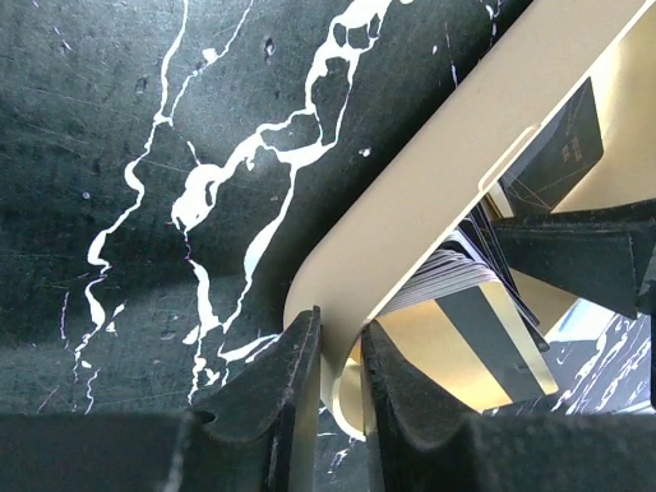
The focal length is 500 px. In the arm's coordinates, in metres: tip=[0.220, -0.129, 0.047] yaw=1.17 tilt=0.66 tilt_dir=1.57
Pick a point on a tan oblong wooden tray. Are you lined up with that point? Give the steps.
Tan oblong wooden tray: at (643, 96)
Going straight down, the gripper lands at: (312, 294)
Offset right in the image ≈ 0.158 m
Offset up in the image ≈ 0.037 m
Image right, in the arm's axes = (cos(yaw), sin(yaw)) = (cos(1.17), sin(1.17)) = (0.390, 0.921)
Image up, in the arm's axes = (-sin(yaw), cos(yaw)) = (-0.921, 0.390)
Move = offset right * image right + offset up * image up = 0.158 * (0.390, 0.921) + 0.037 * (-0.921, 0.390) = (0.028, 0.160) m
New position = tip + move = (0.220, -0.129) + (0.028, 0.160) = (0.248, 0.031) m
Length of the move = sqrt(0.028^2 + 0.160^2) = 0.162 m
Lined up (within 0.02 m)? 0.162 >= 0.02, so no
